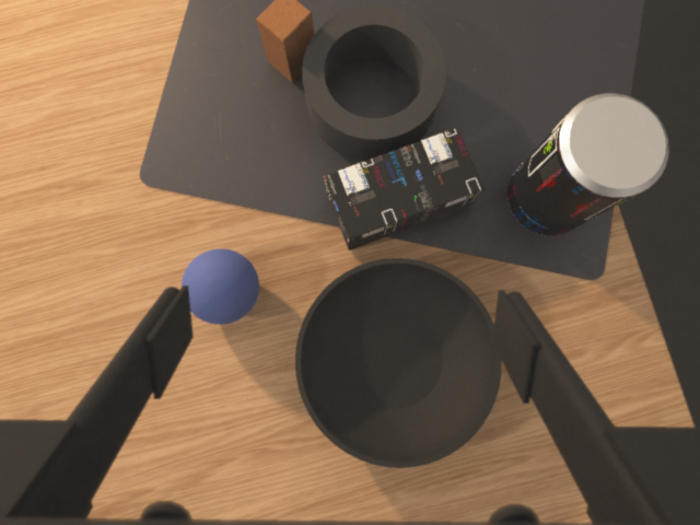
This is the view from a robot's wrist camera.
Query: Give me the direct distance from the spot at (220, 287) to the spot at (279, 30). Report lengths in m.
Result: 0.193
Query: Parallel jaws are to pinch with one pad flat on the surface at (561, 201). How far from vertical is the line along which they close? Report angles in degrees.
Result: 90
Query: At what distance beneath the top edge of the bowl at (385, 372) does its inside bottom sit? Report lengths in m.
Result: 0.037
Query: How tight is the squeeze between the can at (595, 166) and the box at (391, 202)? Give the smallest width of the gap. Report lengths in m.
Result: 0.029
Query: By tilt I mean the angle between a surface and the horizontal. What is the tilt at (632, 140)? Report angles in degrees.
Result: 0
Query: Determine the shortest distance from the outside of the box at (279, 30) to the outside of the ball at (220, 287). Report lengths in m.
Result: 0.154
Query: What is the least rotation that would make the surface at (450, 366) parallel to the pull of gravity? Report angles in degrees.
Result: 65
